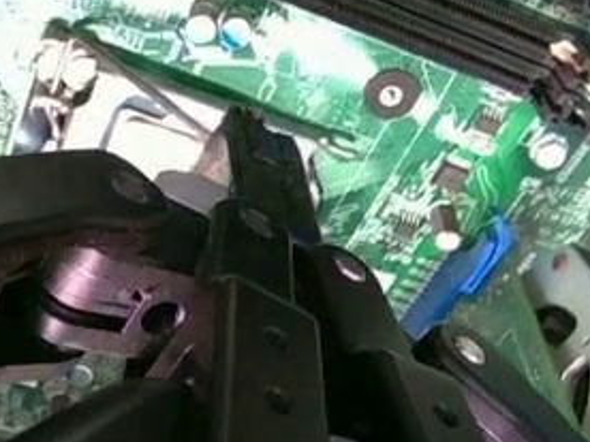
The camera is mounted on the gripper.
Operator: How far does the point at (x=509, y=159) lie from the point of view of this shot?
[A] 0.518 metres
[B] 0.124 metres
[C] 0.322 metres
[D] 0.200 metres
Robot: [D] 0.200 metres
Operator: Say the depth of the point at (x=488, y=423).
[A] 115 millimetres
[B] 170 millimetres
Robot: [A] 115 millimetres
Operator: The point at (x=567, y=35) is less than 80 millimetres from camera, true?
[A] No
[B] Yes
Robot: [A] No
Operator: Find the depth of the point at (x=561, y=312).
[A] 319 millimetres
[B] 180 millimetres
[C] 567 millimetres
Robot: [B] 180 millimetres
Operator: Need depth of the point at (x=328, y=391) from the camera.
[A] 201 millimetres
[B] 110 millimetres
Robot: [B] 110 millimetres
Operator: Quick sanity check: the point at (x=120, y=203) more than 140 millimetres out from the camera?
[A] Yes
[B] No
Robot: [B] No
